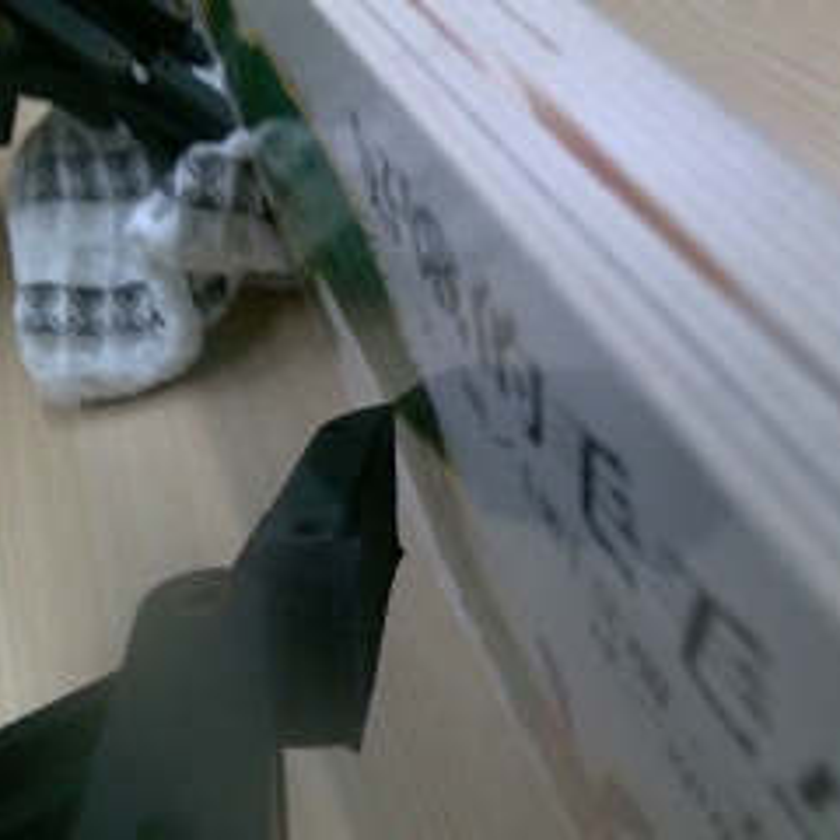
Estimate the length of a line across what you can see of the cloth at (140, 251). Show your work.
Actual span ≈ 7.1 cm
Edges: (14, 260), (276, 242)
Span in the image = sqrt((276 - 14)^2 + (260 - 242)^2) = 263 px
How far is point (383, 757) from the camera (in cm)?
14.1
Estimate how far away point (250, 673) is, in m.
0.06
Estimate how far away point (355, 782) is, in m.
0.14
